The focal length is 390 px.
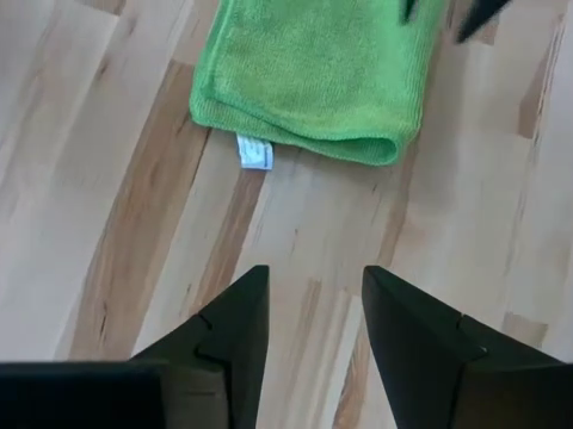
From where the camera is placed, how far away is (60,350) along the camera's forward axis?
23.4 cm

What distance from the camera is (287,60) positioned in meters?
0.275

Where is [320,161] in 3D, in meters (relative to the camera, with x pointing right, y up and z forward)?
(0.023, 0.036, 0.266)

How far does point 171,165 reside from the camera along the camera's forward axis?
0.844 feet

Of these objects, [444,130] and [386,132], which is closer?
[386,132]

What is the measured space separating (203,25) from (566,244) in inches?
11.84

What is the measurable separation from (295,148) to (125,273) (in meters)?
0.138

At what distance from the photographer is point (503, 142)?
27.8 centimetres

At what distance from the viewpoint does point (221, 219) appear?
254mm

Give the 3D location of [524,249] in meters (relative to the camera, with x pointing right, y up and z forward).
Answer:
(0.166, -0.025, 0.267)

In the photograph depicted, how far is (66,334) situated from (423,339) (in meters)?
0.236

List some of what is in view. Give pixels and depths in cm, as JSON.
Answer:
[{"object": "green towel", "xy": [313, 72], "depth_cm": 27.5}]

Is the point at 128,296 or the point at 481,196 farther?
the point at 481,196

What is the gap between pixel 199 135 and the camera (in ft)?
0.859

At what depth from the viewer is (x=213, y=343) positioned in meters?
0.063

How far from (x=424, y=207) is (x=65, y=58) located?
26.7 cm

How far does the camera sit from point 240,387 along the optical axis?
0.067 meters
